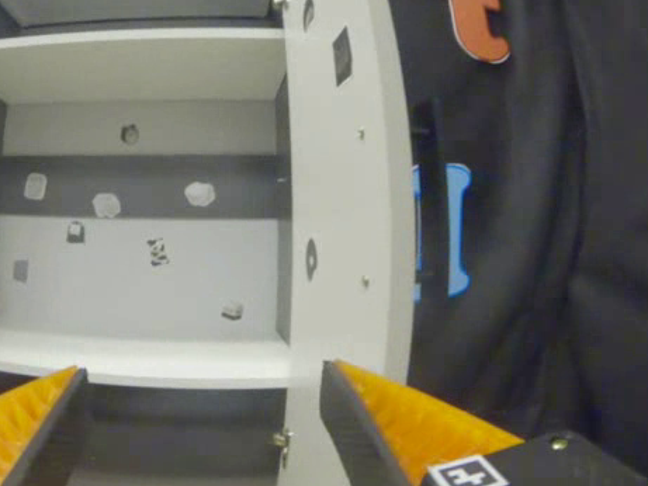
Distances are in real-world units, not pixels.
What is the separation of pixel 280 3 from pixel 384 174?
0.386 meters

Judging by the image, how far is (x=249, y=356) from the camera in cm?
57.6

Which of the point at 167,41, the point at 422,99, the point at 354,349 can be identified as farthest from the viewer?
the point at 422,99

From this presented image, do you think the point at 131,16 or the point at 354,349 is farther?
the point at 131,16

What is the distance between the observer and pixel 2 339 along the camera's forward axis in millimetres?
494

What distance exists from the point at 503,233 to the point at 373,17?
835 millimetres

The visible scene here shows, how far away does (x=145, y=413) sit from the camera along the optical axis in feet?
2.342

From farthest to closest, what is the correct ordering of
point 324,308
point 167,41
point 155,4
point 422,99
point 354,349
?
point 422,99 → point 155,4 → point 167,41 → point 324,308 → point 354,349

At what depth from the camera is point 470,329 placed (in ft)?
3.195

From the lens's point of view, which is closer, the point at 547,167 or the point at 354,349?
the point at 354,349

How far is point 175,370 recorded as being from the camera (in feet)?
1.585

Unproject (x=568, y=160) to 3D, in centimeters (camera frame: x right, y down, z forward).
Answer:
(62.6, -19.7, 99.6)

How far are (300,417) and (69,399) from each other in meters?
0.345

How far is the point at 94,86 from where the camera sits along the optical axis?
607 millimetres

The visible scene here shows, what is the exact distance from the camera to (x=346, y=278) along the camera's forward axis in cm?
30.8

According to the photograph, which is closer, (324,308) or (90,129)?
(324,308)

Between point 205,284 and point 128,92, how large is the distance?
392 millimetres

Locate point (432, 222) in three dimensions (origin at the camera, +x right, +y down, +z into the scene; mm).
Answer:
(226, -42, 917)

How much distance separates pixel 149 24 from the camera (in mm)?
681

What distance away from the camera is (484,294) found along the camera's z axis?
97.1 cm

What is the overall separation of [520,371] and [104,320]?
3.193 ft

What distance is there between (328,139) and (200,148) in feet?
1.471

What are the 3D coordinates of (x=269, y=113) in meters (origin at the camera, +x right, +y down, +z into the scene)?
(-0.091, -0.258, 0.757)
